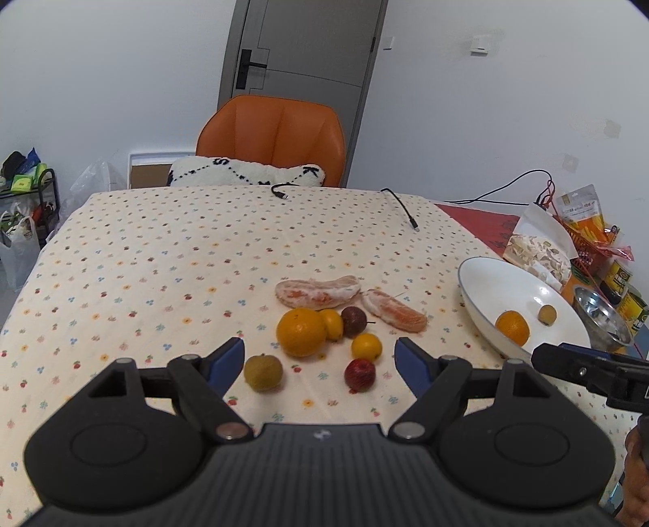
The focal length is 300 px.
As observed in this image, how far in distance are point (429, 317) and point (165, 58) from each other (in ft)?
5.547

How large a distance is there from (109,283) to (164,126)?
149.5cm

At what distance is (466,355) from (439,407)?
23.2 cm

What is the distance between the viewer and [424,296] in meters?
0.340

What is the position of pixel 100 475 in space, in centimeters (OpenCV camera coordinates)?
(-4.3, 3.9, 3.6)

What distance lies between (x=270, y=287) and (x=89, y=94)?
168.3 cm

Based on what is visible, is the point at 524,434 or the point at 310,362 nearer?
the point at 524,434

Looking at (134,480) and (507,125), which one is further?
(507,125)

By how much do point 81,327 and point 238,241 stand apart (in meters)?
0.214

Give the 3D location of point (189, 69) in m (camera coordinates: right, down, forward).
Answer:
(-0.693, -1.060, 1.214)

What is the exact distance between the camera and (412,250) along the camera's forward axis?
43.4 cm

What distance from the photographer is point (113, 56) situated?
0.975 metres

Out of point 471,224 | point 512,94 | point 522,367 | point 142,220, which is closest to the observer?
point 522,367

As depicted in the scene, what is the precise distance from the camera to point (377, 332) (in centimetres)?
27.5

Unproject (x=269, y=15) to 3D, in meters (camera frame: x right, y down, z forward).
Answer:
(-0.282, -1.372, 1.171)

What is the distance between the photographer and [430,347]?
0.882ft

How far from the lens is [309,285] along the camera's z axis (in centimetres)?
28.4

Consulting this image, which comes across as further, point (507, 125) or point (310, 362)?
point (507, 125)

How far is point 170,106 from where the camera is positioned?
1.292 metres

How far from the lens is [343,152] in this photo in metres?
0.861

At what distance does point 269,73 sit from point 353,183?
0.875 meters

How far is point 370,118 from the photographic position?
1645mm

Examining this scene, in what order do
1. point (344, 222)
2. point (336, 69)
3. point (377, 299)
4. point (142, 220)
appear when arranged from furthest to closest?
point (336, 69) > point (344, 222) > point (142, 220) > point (377, 299)
